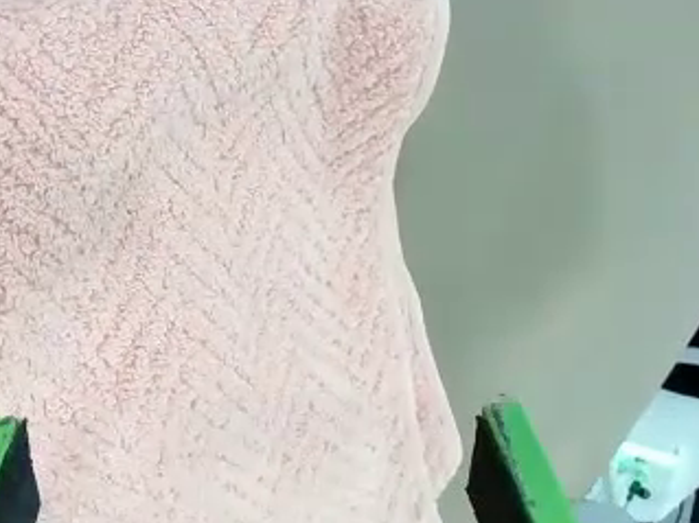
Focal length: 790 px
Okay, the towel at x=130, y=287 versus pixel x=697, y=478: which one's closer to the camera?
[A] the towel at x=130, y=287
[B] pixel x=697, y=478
A
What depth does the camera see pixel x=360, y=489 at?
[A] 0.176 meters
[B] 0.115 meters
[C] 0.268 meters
C
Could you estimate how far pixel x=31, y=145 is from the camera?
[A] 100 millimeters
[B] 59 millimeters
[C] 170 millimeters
C
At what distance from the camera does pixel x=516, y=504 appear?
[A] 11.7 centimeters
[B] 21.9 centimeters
A
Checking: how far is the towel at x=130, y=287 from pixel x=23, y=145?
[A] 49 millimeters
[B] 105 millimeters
A
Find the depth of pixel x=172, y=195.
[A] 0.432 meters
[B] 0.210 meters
B
